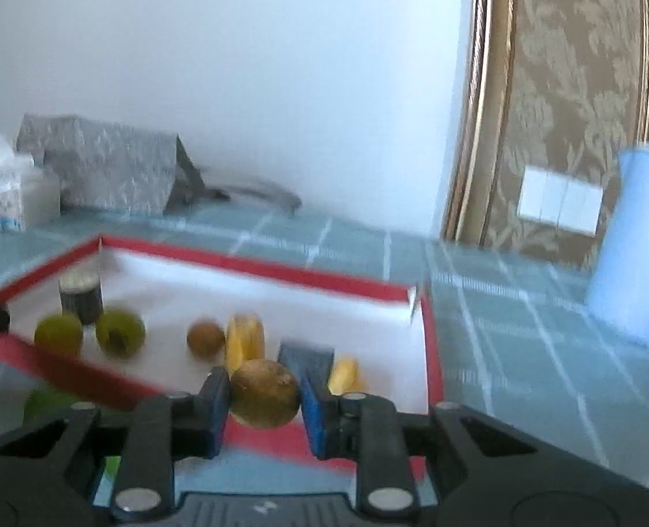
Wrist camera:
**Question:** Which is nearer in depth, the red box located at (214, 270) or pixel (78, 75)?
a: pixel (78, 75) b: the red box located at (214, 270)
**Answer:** b

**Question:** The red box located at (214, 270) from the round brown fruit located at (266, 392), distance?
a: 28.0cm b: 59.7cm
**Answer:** a

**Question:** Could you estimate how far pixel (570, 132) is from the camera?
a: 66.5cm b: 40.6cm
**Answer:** a

